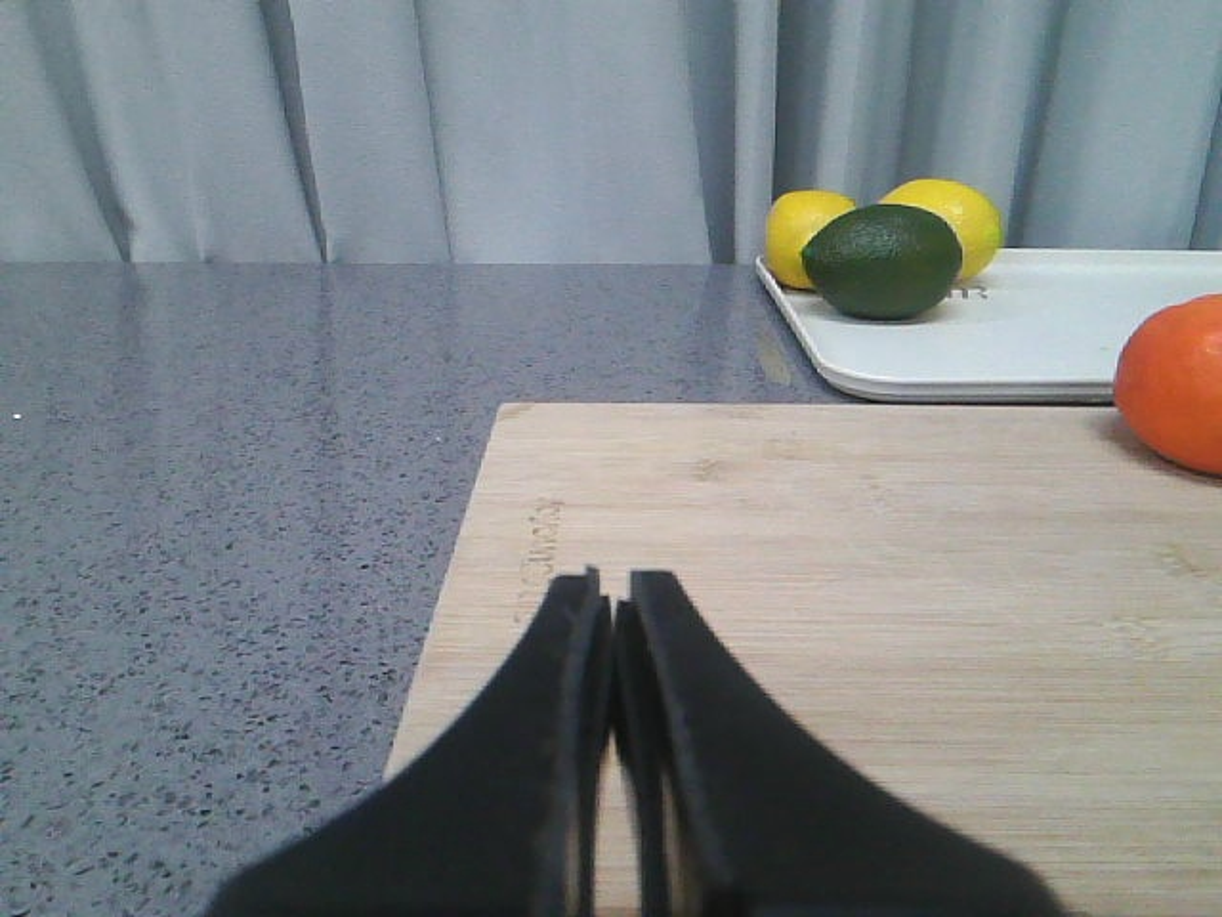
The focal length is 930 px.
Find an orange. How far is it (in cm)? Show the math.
Position in the image: (1175, 383)
Endpoints: (1167, 308), (1167, 459)
Apparent size = 459 - 308 = 151 px
Real size ≈ 5.4 cm
Depth = focal length * real size / apparent size = 930 * 5.4 / 151 = 33.3 cm
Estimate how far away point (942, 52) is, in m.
0.677
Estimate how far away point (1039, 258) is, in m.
0.662
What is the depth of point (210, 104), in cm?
62.9
